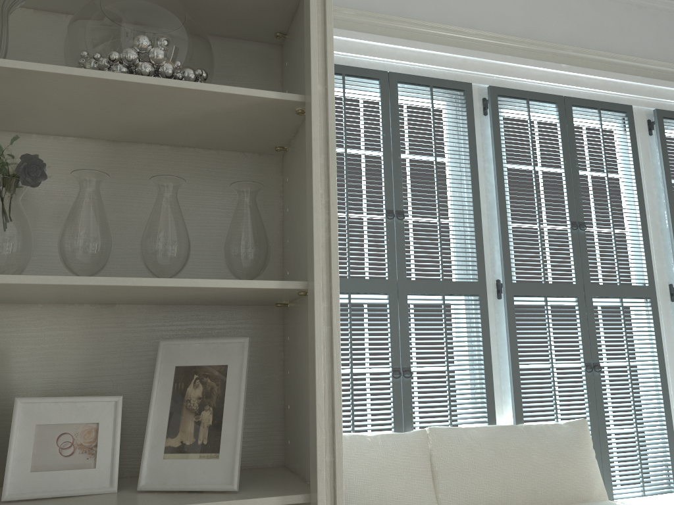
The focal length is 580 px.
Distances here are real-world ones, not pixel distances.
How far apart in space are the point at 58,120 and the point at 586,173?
8.37 feet

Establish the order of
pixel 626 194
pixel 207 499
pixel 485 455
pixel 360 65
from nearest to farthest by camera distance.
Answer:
pixel 207 499 < pixel 485 455 < pixel 360 65 < pixel 626 194

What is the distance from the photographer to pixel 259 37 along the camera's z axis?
5.24 ft

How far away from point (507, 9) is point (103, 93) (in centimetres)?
241

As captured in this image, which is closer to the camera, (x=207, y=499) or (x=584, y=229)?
(x=207, y=499)

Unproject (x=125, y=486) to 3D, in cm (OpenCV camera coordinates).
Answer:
(-44, 49, 122)

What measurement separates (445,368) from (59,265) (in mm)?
1740

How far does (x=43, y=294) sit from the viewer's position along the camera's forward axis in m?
1.17

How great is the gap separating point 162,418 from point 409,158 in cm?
174

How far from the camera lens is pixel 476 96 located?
286cm

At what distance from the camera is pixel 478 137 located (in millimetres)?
2815

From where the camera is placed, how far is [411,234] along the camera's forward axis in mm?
2633

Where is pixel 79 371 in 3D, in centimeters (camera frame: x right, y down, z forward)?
(-59, 27, 133)

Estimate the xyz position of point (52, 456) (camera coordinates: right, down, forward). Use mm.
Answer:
(-561, 402, 1151)

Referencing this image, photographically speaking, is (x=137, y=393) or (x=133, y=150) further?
(x=133, y=150)

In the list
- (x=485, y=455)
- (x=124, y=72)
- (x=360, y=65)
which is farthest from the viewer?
(x=360, y=65)

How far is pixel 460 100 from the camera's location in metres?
2.83

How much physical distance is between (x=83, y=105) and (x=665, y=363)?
278 cm

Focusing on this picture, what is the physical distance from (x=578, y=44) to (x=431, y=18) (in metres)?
0.86

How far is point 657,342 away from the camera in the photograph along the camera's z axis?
9.30 ft

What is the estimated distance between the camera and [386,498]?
2.14 meters

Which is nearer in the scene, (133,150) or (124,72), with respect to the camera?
(124,72)

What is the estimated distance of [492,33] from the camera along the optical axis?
286cm
